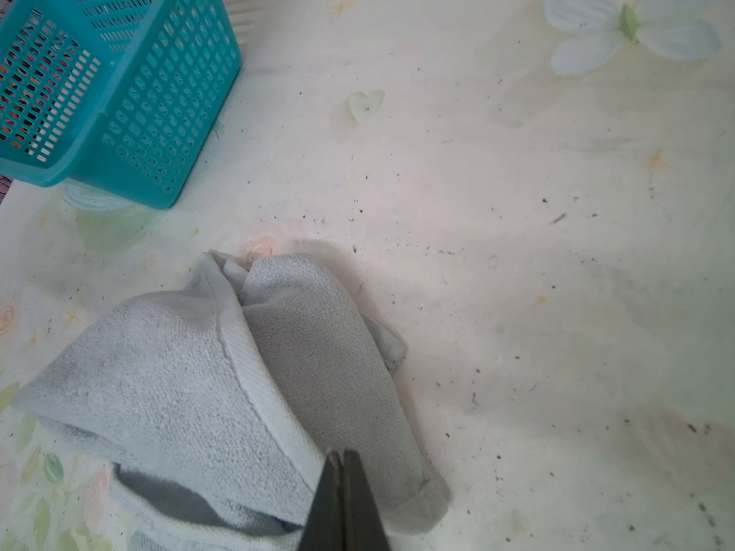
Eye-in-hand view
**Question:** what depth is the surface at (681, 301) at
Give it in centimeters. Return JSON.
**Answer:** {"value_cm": 17.5}

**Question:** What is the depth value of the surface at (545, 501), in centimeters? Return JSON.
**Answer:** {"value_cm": 16.2}

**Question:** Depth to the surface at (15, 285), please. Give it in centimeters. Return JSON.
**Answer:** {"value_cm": 36.8}

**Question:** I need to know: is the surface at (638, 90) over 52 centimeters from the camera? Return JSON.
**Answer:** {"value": false}

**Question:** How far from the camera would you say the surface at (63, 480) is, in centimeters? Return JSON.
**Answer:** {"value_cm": 25.0}

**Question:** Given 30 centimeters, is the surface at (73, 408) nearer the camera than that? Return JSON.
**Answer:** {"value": true}

